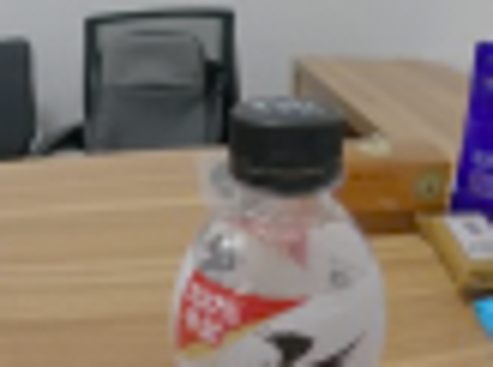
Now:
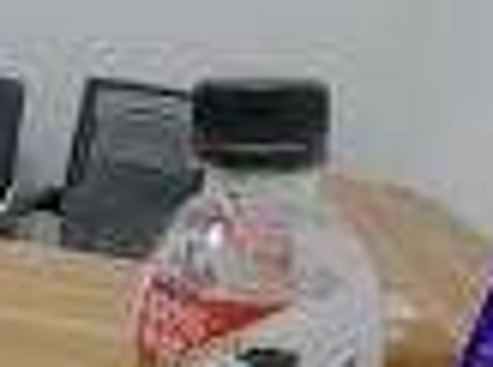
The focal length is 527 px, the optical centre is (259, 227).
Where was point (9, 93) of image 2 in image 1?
[15, 52]
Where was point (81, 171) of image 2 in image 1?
[96, 102]
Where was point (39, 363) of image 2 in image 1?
[57, 240]
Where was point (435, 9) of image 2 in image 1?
out of view
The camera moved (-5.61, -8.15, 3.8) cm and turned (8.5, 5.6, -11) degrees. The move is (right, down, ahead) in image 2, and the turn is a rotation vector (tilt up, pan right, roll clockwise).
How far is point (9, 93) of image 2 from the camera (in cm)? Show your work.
Same point in image 1: (15, 52)
Lens distortion: too large to triangulate
Depth ≈ 135.6 cm
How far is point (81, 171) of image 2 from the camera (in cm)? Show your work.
Same point in image 1: (96, 102)
Lens distortion: too large to triangulate
Depth ≈ 123.0 cm
